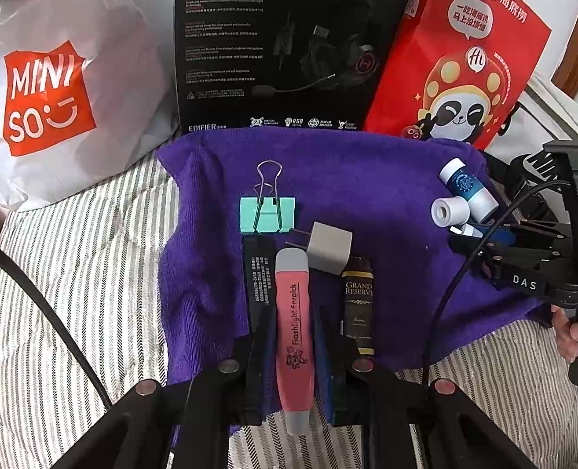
Prompt: Looking at this photo, is pixel (490, 201) or pixel (66, 240) farther from where the picture was taken?
Response: pixel (490, 201)

Prompt: Please report the distance between the lens and pixel (492, 195).
Response: 25.5 cm

Prompt: Which is closer to the camera if you compare pixel (236, 370) and pixel (471, 305)?
Response: pixel (236, 370)

Prompt: Has pixel (162, 136) got more than 18 cm of space between it and the camera? True or false?
Response: true

